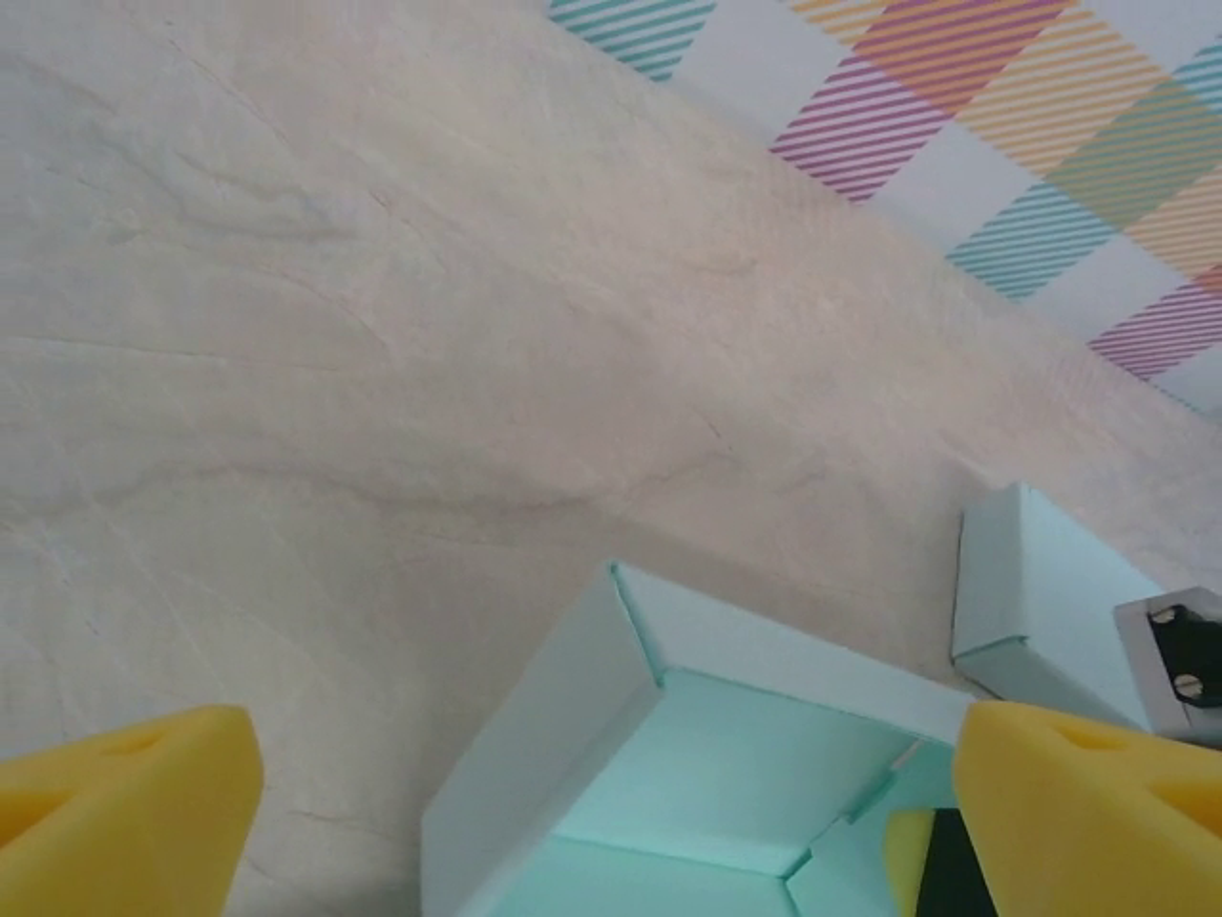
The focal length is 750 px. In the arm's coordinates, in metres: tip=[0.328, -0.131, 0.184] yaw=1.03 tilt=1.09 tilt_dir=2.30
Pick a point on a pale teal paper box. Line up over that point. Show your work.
Pale teal paper box: pixel (690, 759)
Spot straight below the gripper: (321, 847)
Offset right in the picture: about 0.084 m
Offset up in the picture: about 0.020 m
Picture right, in the arm's axes = (cos(yaw), sin(yaw)) = (cos(1.03), sin(1.03)) = (0.515, 0.857)
Picture up, in the arm's axes = (-sin(yaw), cos(yaw)) = (-0.857, 0.515)
Move = offset right * picture right + offset up * picture up = 0.084 * (0.515, 0.857) + 0.020 * (-0.857, 0.515) = (0.026, 0.082) m
New position = tip + move = (0.328, -0.131) + (0.026, 0.082) = (0.354, -0.049) m
Length of the move = sqrt(0.026^2 + 0.082^2) = 0.086 m
Already lined up (within 0.02 m)? 0.086 >= 0.02, so no
